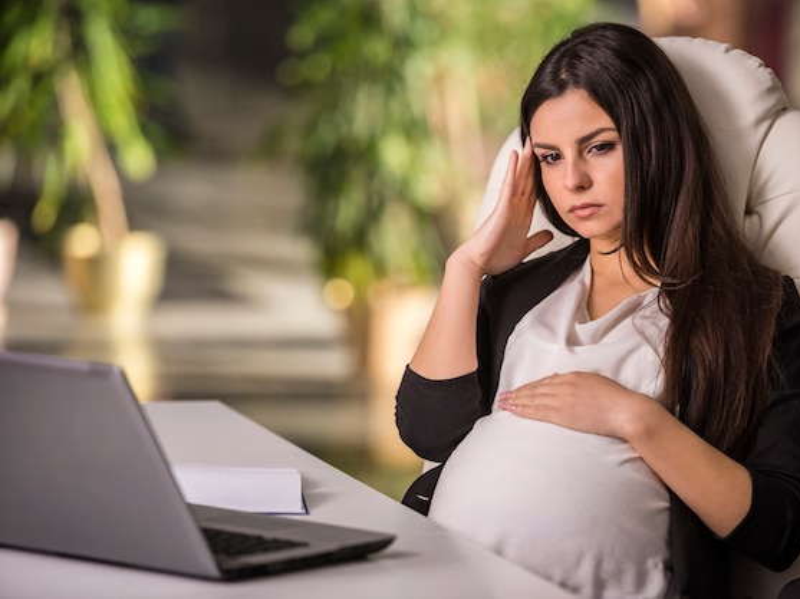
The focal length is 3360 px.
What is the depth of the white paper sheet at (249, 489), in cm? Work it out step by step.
Endpoints: (179, 487), (302, 492)
Physical span ≈ 14.6 cm
Span in pixels = √((302 − 179)² + (492 − 487)²) = 123 px
Depth = focal length × physical span / span in pixels = 3360 × 14.6 / 123 = 398.8 cm
